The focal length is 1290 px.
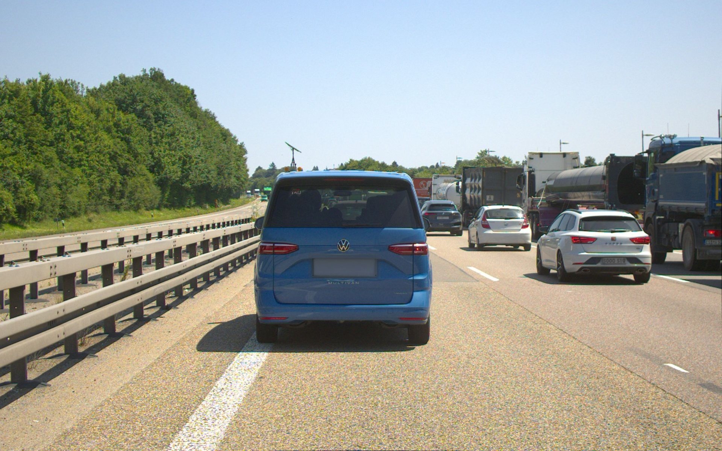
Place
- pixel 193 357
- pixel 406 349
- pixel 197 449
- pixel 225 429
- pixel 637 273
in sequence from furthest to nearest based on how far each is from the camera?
1. pixel 637 273
2. pixel 406 349
3. pixel 193 357
4. pixel 225 429
5. pixel 197 449

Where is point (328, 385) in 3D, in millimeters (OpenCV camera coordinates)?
(-250, 1379, 10850)

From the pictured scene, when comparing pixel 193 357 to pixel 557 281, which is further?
pixel 557 281

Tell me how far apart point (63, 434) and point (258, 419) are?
4.61ft

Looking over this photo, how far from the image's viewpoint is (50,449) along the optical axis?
26.7 ft

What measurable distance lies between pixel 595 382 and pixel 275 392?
2786mm

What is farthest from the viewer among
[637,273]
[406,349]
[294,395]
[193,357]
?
[637,273]

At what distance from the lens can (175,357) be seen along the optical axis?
12759 millimetres

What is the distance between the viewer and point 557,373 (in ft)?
38.5

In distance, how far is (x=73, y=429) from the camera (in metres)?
8.74

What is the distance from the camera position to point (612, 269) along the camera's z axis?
2388 cm

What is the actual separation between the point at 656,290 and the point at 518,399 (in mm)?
13178

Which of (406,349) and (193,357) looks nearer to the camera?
(193,357)

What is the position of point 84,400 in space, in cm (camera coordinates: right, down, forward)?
(-213, 138, 999)

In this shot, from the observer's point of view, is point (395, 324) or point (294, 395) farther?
point (395, 324)

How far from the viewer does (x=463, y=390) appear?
10.7m

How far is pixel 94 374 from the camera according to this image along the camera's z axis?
11.6m

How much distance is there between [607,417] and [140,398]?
358cm

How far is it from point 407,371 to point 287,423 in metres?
2.87

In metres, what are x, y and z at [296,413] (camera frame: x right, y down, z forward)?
(-0.45, 1.40, 9.40)

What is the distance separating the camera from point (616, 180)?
42.5 metres

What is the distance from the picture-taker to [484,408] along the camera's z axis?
382 inches

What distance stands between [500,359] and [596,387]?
2018 millimetres
